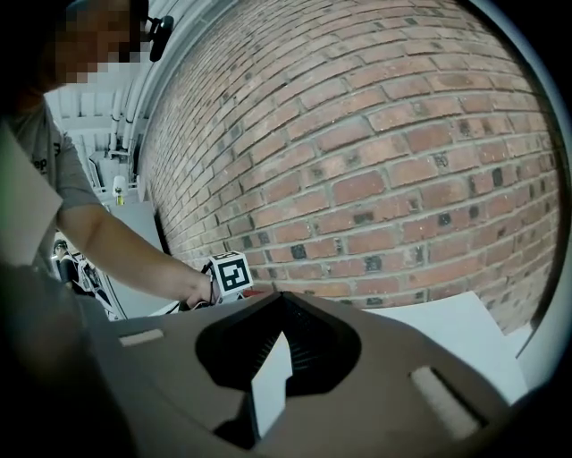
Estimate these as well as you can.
Please tell me the depth of the surface at x=247, y=184 as seen from the camera. [millimetres] Leave out the unit. Answer: 388
how far away is the surface at x=195, y=117 from the camera in this shot
[millimetres] Leave out the unit. Answer: 449
How distant is the surface at x=324, y=233 from the surface at x=307, y=291, in millimetres? Leave out the unit. Answer: 186
Going by depth from the camera, is the surface at x=324, y=233 the nearer one relative to the surface at x=223, y=118? (yes/no) Answer: Yes.
Please report the distance between the lens and the surface at x=307, y=291. [millimetres] Leave out the unit. Answer: 374
